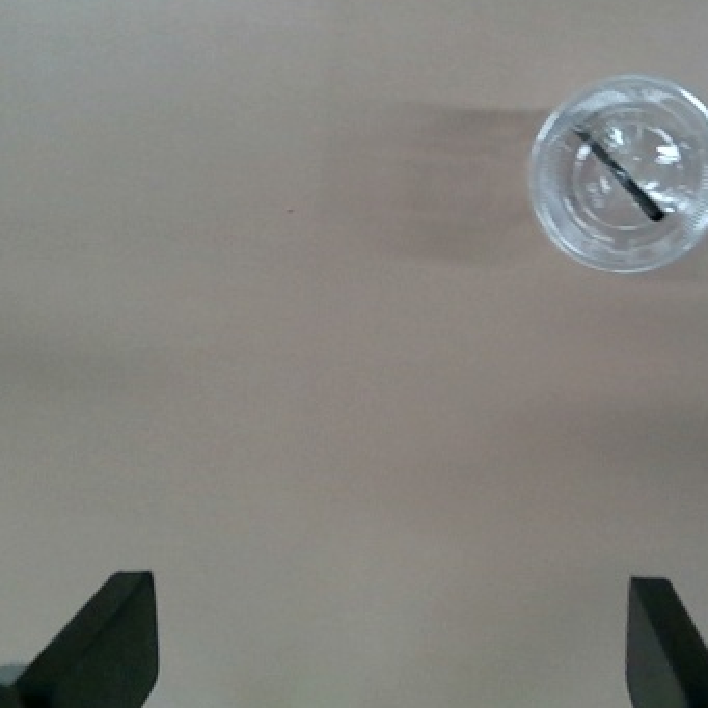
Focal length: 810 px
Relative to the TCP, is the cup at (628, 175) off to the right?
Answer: yes
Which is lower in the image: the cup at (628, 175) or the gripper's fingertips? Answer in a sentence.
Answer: In the image, the gripper's fingertips appear lower than the cup at (628, 175).
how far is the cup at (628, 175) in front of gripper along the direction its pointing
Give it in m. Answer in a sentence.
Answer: To be level with the cup at (628, 175), the gripper must still advance 0.255 metres.
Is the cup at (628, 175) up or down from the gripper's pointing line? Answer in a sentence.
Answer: To aim directly at the cup at (628, 175), the end effector must shift, in its own frame, up.
